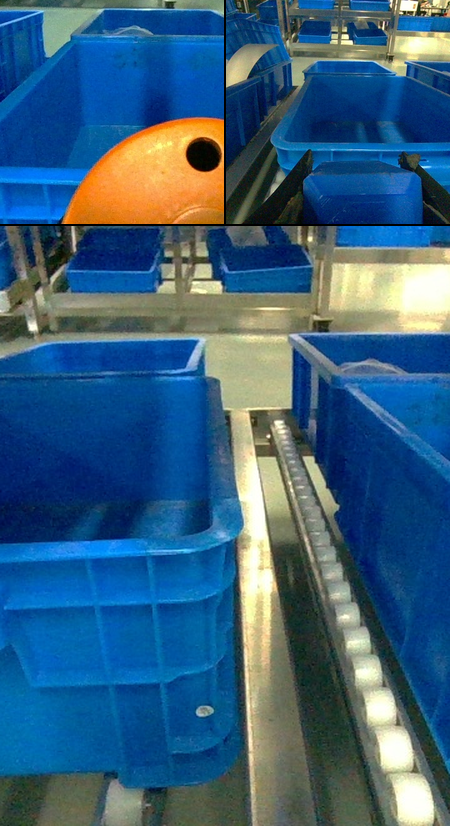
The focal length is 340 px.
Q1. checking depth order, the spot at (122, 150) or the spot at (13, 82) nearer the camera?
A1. The spot at (122, 150).

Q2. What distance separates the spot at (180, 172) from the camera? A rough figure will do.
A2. 7 cm.

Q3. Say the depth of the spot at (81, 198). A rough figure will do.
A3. 7 cm.

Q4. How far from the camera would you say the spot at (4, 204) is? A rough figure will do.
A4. 20 cm.

